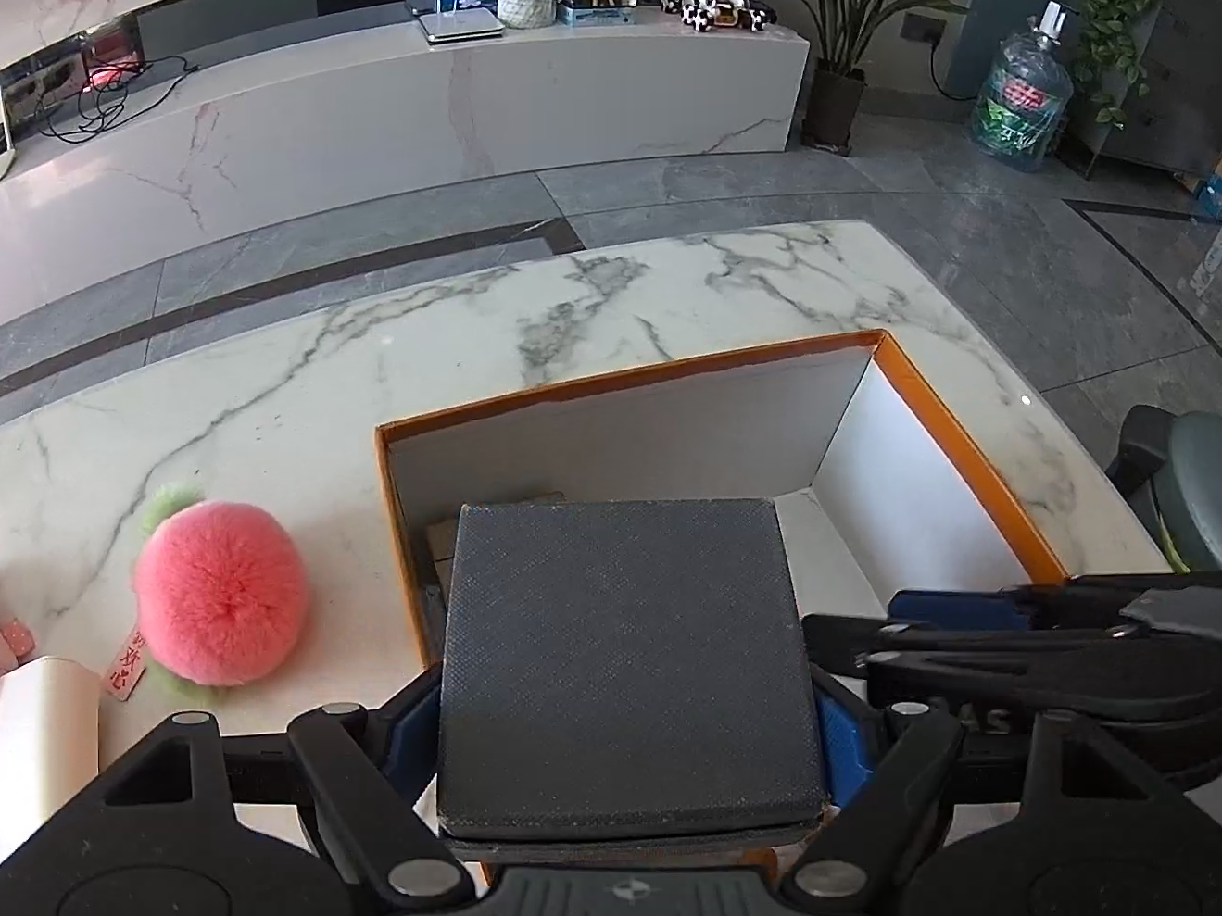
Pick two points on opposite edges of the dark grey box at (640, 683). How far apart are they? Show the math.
Actual size ≈ 6.5 cm
Edges: (441, 687), (812, 680)
Apparent size = sqrt((812 - 441)^2 + (687 - 680)^2) = 371 px
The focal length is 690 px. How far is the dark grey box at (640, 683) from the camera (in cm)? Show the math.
Distance from the camera = focal length * actual size / apparent size = 690 * 6.5 / 371 = 12.1 cm
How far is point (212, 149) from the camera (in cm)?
96.4
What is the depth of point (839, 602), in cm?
33.1
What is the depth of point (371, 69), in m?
0.99
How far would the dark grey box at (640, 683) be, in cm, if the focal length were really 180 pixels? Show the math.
Distance from the camera = focal length * actual size / apparent size = 180 * 6.5 / 371 = 3.2 cm
